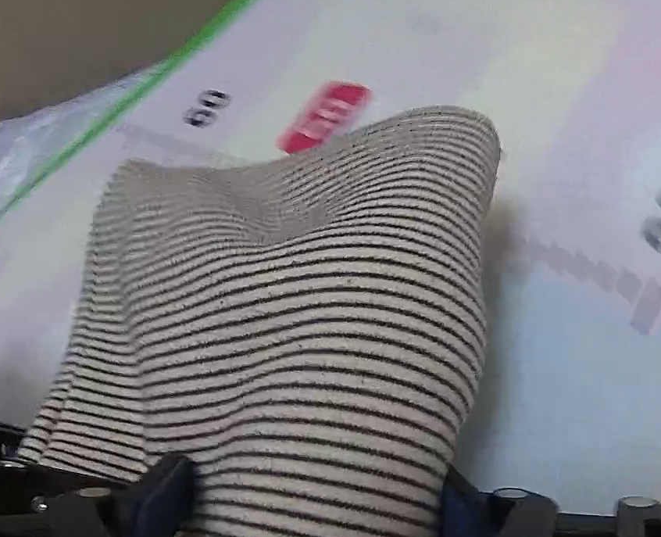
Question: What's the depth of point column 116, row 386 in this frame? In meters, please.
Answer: around 0.160 meters

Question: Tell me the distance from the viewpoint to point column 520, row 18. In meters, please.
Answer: around 0.287 meters

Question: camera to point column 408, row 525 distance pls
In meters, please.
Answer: around 0.103 meters

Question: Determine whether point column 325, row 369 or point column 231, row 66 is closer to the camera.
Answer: point column 325, row 369

